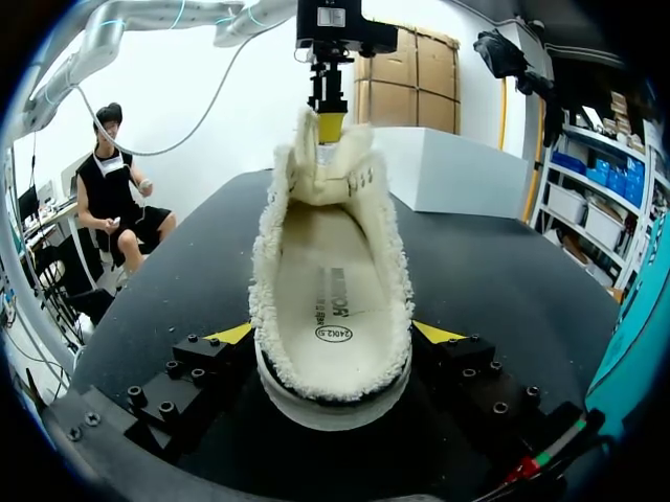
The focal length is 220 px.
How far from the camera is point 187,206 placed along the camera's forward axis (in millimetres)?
1454

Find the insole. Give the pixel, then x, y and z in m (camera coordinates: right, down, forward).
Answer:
[333,272], at (-0.001, 0.017, 0.147)

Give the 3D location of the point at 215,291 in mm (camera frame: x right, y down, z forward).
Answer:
(-97, 35, 158)

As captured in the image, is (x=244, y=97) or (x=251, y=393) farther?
(x=244, y=97)

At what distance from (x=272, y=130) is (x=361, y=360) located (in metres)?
1.55

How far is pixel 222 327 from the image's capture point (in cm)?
12.6

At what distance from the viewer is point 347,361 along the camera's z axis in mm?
83

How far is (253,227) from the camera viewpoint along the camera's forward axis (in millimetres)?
268

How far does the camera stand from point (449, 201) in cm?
35.1

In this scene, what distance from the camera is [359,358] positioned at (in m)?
0.08

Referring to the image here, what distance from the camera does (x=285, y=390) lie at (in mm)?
64

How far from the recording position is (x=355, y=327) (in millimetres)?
103

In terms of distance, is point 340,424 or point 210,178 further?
point 210,178

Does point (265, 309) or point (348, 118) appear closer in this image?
point (265, 309)

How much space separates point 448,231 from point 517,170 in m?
0.27

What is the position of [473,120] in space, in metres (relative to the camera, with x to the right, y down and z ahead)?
(0.996, -0.913, 1.161)

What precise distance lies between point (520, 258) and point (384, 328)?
26.4 centimetres

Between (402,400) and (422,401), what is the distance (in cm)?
1.1
